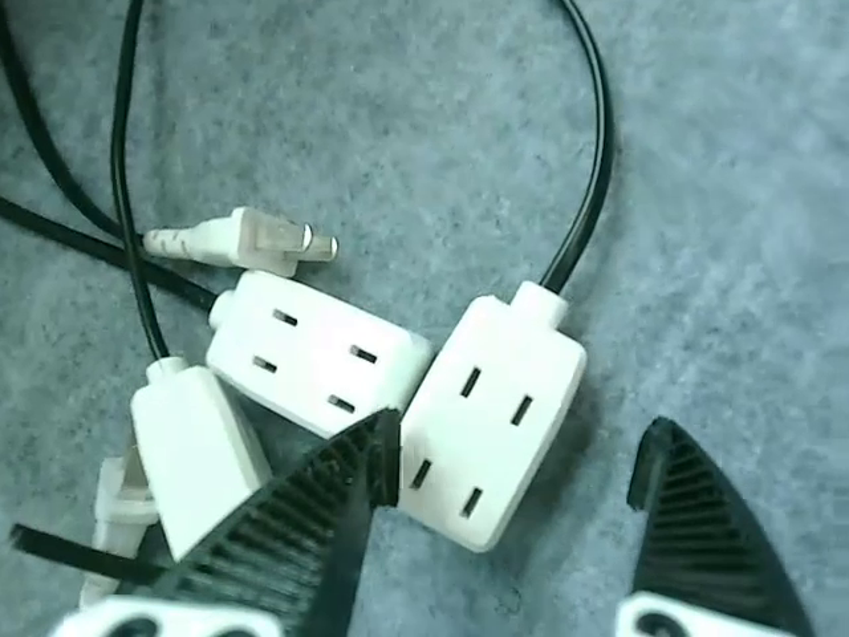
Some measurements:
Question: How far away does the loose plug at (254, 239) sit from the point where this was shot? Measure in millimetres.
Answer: About 162 mm

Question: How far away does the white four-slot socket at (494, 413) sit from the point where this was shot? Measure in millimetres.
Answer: About 142 mm

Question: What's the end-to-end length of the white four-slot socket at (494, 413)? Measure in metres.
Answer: About 0.063 m

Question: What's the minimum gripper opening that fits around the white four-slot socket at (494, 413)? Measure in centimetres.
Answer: About 3.4 cm

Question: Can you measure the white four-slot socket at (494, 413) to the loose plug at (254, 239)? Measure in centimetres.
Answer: About 8.0 cm

